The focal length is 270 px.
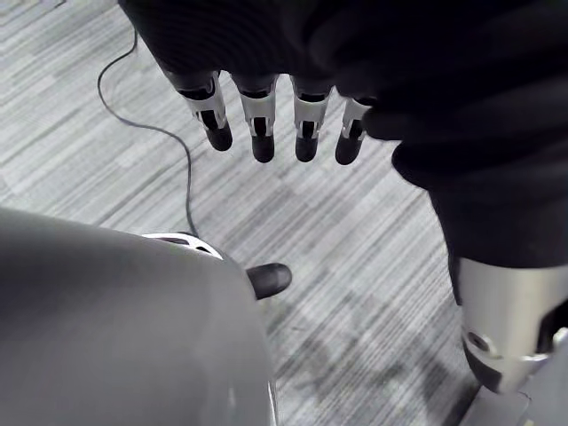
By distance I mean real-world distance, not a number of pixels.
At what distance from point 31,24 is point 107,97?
398 mm

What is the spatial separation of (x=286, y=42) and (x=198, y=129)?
674 millimetres

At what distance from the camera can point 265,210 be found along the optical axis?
610mm

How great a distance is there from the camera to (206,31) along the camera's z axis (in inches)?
2.75

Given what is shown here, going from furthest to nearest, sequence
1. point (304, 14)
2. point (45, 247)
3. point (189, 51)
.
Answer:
point (45, 247)
point (189, 51)
point (304, 14)

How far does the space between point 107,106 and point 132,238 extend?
73.0cm

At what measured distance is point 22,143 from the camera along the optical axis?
644 millimetres

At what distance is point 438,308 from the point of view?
1.817 feet

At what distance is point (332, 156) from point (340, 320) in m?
0.38

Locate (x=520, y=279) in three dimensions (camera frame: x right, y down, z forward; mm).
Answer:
(55, 14, 64)

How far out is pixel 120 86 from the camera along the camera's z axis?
0.70 metres

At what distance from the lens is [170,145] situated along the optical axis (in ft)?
2.15

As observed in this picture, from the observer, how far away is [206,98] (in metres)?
0.12

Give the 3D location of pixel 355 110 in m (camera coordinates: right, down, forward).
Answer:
(0.031, -0.052, 0.128)

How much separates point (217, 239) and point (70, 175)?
0.38 meters

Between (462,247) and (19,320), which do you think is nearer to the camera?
(462,247)

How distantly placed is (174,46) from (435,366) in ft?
2.10

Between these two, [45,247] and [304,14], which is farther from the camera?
[45,247]

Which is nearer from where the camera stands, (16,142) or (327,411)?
(327,411)

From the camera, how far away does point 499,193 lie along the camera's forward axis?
1.83 inches

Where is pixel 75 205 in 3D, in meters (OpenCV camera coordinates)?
(-0.482, -0.030, 0.599)

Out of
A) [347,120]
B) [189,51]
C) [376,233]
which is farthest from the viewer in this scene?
[376,233]

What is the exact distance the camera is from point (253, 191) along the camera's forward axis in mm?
623
